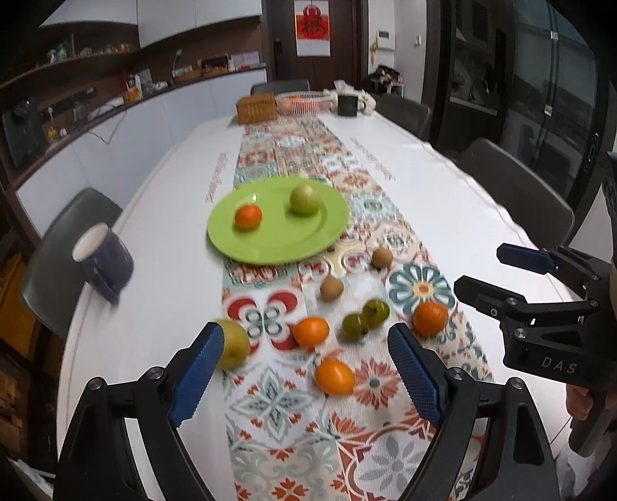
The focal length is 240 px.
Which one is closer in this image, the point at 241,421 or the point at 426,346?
the point at 241,421

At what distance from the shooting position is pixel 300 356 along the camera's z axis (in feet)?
0.749

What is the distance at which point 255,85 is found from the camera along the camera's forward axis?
112.5cm

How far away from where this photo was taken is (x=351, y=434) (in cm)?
17.1

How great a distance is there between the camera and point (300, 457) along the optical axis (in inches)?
6.25

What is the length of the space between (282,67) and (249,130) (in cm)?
170.1

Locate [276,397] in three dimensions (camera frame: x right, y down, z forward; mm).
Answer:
(-28, 130, 200)

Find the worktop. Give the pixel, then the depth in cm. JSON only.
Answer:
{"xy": [443, 200], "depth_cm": 41.1}

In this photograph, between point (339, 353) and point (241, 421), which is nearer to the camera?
point (241, 421)

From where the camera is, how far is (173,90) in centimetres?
132.0

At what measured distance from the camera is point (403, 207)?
1.294ft

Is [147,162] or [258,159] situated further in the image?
[147,162]

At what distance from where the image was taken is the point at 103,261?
24.5 cm

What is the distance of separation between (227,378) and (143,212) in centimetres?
42.2

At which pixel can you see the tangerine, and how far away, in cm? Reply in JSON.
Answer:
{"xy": [334, 377], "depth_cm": 18.6}

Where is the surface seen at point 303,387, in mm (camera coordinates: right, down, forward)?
(-2, 120, 206)

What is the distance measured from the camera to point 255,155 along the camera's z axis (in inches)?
22.45

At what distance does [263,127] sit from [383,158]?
47.7cm

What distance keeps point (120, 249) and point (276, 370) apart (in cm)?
28.8

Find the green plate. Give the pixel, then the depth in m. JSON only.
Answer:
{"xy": [269, 246], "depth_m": 0.327}
